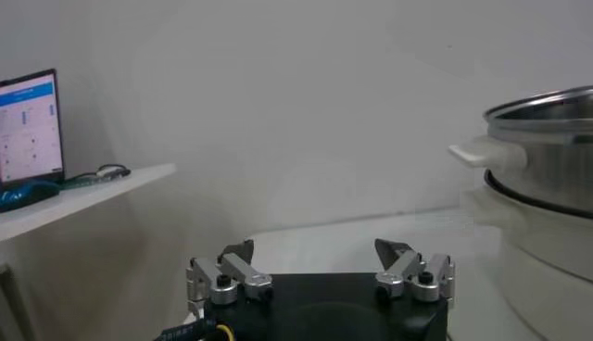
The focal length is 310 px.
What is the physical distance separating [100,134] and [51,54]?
0.220 metres

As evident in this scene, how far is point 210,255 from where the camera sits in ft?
2.548

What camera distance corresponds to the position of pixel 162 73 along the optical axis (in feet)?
2.263

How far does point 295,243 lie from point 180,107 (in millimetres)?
405

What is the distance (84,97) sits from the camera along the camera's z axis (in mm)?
740

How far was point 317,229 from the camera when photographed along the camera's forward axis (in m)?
0.679

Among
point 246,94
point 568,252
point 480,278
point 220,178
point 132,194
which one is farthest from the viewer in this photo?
point 132,194

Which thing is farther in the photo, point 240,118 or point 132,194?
point 132,194

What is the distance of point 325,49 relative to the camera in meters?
0.615

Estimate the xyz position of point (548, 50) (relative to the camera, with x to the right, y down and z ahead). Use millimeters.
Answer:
(449, -222, 545)

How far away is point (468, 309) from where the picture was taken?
359mm

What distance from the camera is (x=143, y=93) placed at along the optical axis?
27.93 inches

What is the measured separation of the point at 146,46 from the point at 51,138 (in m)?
0.290

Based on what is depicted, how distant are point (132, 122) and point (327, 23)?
1.671 ft

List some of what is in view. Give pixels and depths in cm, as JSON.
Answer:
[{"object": "laptop screen", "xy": [28, 125], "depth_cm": 67.8}]

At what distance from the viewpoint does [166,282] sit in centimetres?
82.1

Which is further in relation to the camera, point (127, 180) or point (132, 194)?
point (132, 194)

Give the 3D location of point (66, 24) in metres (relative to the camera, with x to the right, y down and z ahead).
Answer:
(-0.546, -0.348, 0.705)
